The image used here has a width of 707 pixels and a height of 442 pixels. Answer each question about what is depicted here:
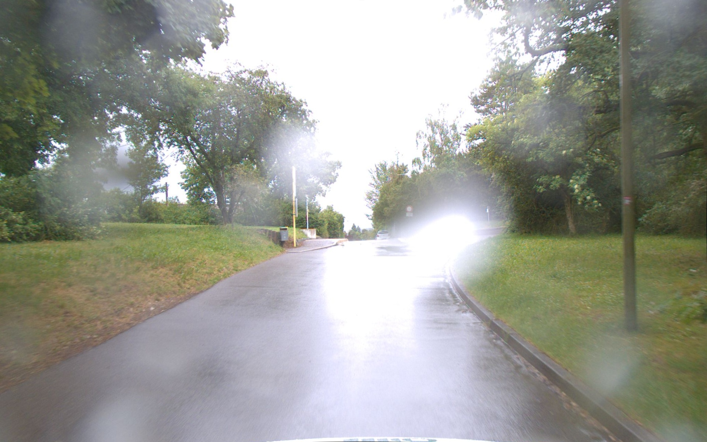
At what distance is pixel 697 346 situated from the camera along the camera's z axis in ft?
17.6

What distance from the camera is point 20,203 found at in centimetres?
1664

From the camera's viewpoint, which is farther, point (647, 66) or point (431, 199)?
point (431, 199)

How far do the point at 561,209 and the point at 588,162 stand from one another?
7.34 ft

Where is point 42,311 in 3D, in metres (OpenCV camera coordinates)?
(-3.97, 1.12, 7.44)

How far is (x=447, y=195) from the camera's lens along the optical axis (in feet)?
174

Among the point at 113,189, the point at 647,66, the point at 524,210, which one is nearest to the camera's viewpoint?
the point at 647,66

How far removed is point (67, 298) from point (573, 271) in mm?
8512

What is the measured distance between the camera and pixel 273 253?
20.2 metres

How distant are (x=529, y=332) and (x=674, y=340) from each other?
167 centimetres

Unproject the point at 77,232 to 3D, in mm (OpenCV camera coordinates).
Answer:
(-8404, 419, 17758)

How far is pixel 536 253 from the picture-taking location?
48.5ft

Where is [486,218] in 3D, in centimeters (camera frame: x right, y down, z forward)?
(1043, 13, 4854)

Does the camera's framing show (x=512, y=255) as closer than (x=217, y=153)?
Yes

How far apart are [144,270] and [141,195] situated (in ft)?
113

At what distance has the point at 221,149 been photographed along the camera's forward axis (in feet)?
85.4

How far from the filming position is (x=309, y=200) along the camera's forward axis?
1759 inches

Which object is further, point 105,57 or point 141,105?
point 141,105

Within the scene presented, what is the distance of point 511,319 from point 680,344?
254 centimetres

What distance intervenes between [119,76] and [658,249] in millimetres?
16603

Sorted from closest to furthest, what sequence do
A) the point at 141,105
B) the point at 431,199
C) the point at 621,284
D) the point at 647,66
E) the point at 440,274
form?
the point at 621,284 < the point at 647,66 < the point at 440,274 < the point at 141,105 < the point at 431,199

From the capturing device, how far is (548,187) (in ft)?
84.7

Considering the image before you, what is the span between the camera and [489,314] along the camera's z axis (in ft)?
27.5
